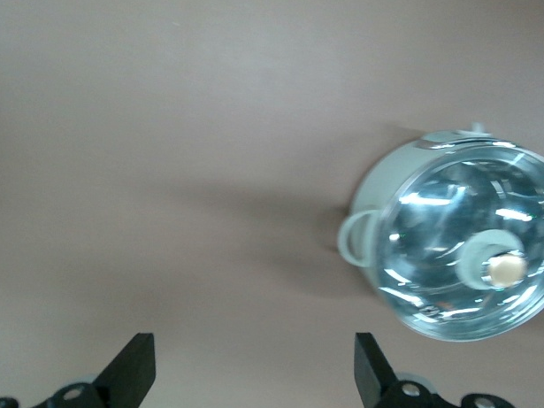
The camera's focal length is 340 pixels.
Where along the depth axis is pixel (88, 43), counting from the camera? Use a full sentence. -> Measured from the camera, pixel (88, 43) is 0.459 meters away.
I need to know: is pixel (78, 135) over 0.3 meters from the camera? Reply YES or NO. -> YES
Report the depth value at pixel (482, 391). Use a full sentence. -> Looking through the camera, pixel (482, 391) is about 0.594 meters away.
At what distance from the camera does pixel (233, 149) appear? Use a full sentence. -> Pixel (233, 149) appears at a camera distance of 0.493 meters.
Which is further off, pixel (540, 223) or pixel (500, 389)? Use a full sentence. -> Seen from the camera, of pixel (540, 223) and pixel (500, 389) the further one is pixel (500, 389).
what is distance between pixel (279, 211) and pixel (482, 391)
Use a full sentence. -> The distance from pixel (279, 211) to pixel (482, 391) is 0.494 meters.
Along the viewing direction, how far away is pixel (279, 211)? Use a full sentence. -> Along the camera's viewing axis, pixel (279, 211) is 0.515 meters out.
